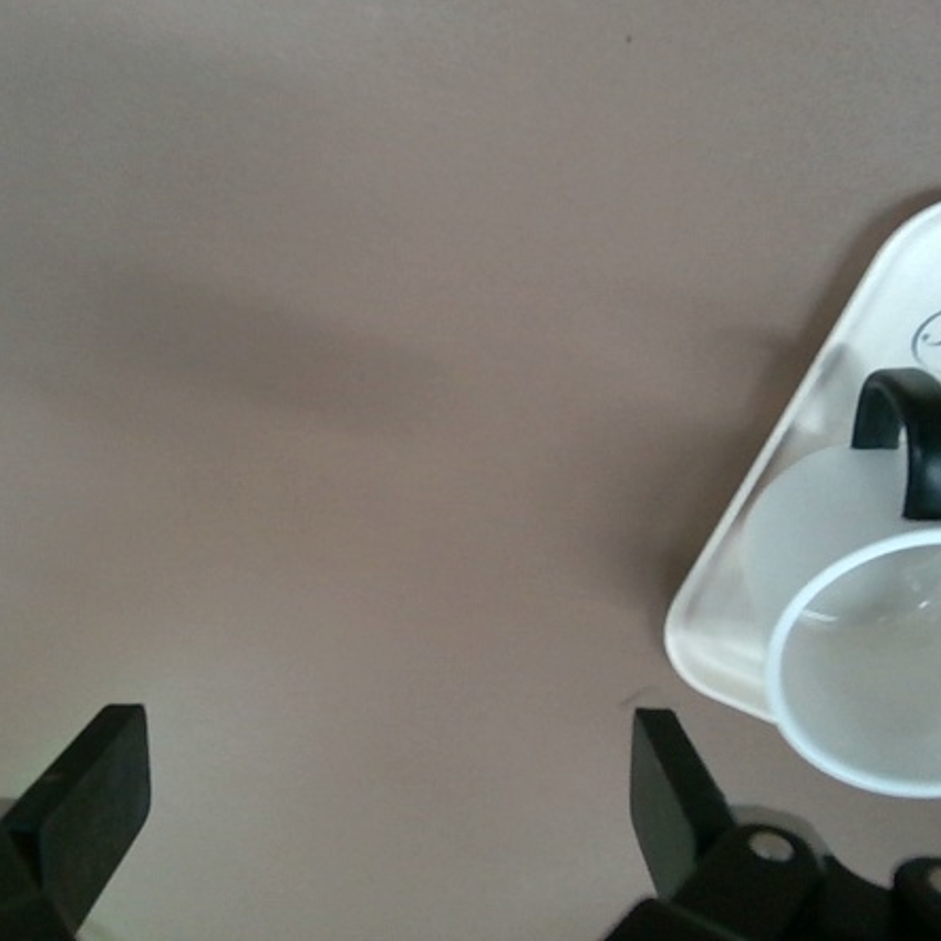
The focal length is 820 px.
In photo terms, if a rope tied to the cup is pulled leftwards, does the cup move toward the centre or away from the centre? toward the centre
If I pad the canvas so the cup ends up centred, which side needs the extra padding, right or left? right
